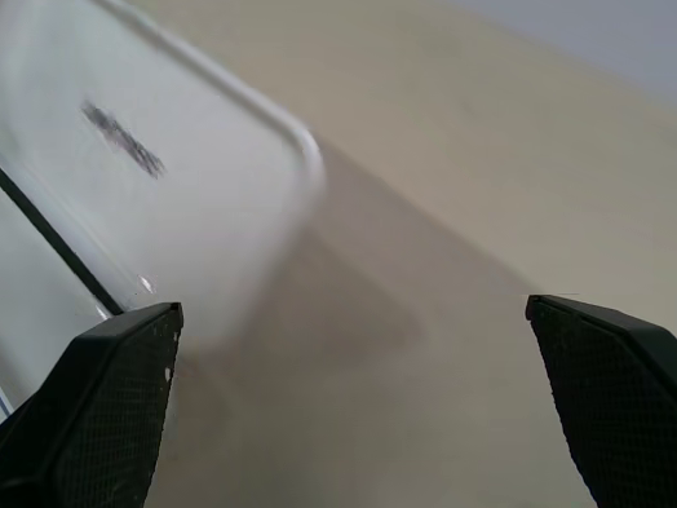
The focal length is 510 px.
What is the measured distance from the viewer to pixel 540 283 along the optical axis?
240mm

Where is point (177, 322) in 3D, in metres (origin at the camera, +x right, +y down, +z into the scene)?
(-0.032, 0.014, 0.101)

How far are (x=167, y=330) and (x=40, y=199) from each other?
164 millimetres

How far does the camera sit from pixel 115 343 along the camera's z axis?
0.236 feet

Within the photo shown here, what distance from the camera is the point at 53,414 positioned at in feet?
0.197

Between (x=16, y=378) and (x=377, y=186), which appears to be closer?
(x=16, y=378)

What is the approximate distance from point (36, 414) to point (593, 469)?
0.081 meters

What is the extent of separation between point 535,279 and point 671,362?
7.01 inches

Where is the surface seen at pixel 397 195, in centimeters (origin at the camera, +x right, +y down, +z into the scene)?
(3.1, -3.1, 27.2)

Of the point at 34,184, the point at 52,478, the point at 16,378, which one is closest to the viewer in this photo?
the point at 52,478

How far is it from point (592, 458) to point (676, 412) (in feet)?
0.067

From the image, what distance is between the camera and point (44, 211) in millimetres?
215

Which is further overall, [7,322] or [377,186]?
[377,186]

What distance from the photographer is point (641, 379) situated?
2.75 inches

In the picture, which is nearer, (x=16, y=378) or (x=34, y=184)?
(x=16, y=378)

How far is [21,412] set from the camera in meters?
0.062

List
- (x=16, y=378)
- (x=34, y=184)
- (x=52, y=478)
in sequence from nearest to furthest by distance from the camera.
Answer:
1. (x=52, y=478)
2. (x=16, y=378)
3. (x=34, y=184)

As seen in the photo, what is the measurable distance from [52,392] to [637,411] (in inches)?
3.07

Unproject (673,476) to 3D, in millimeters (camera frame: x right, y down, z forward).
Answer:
(42, 28, 64)

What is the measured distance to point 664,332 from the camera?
77 millimetres

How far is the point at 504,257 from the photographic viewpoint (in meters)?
0.252

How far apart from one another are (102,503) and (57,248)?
16.6 cm

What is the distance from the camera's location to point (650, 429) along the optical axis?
0.067 metres
